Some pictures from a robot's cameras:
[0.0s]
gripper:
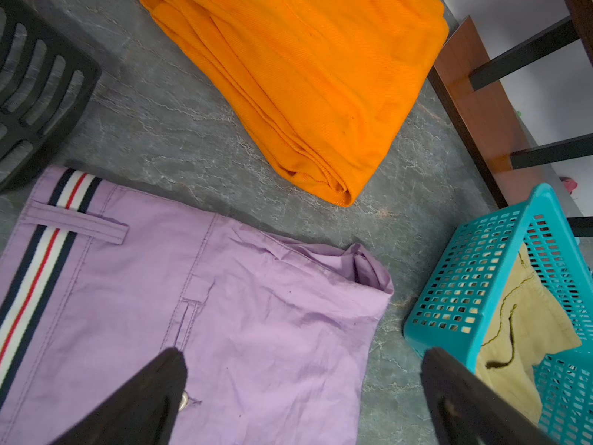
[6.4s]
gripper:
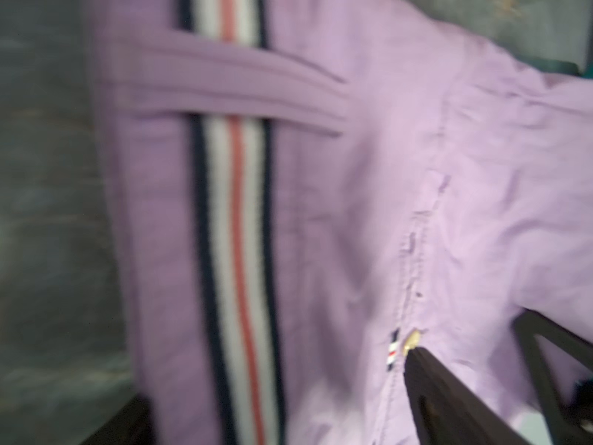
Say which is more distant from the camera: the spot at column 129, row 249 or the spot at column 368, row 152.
spot at column 368, row 152
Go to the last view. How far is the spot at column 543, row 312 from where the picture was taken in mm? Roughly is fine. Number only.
160
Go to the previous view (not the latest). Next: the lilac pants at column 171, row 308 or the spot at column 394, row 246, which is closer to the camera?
lilac pants at column 171, row 308
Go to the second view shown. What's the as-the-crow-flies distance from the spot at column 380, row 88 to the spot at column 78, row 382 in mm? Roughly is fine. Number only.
128
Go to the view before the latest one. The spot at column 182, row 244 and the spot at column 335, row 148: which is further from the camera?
spot at column 335, row 148
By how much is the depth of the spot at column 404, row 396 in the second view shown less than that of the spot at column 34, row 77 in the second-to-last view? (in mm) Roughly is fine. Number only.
28
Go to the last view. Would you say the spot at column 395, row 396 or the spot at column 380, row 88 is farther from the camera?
spot at column 395, row 396
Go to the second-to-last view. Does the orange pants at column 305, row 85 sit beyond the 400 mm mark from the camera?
Nope
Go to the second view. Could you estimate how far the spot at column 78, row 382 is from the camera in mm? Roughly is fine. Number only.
73
